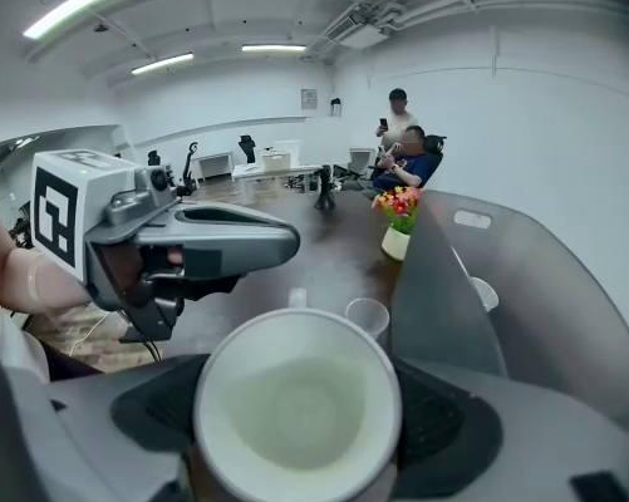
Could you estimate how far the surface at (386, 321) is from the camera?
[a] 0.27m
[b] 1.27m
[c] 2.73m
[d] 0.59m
[a]
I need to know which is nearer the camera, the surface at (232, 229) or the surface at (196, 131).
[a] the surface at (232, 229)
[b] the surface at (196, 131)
[a]
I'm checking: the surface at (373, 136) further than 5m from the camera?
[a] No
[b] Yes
[a]
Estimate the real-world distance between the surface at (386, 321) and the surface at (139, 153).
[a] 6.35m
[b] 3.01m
[a]
